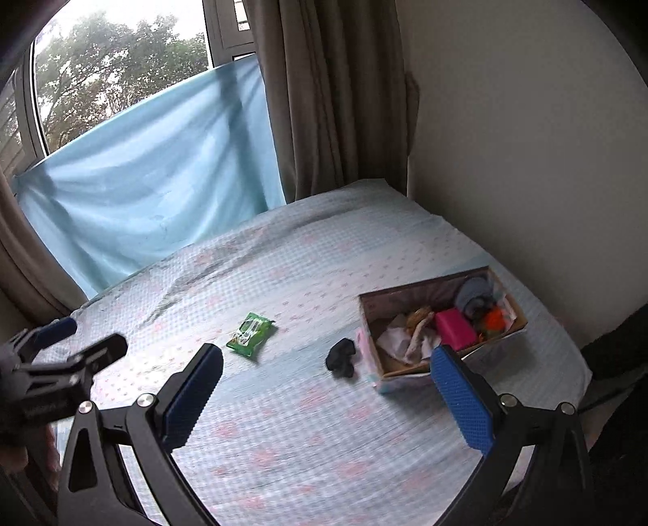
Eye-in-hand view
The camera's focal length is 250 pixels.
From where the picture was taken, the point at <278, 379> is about 46 cm away.
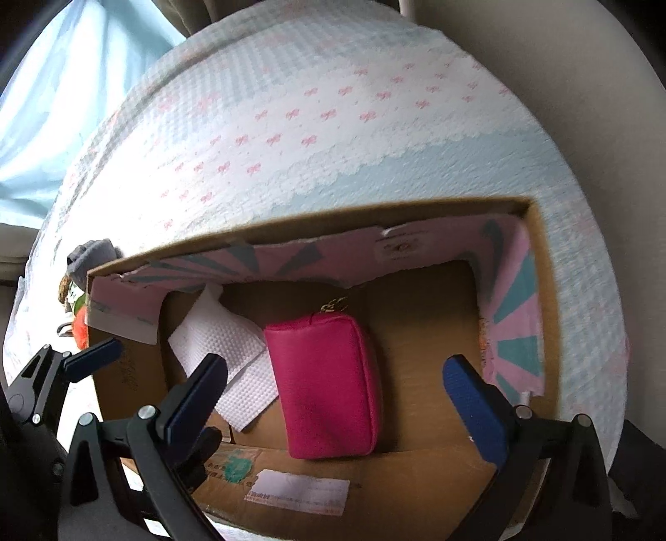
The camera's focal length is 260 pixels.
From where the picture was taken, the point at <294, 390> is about 14 cm away.
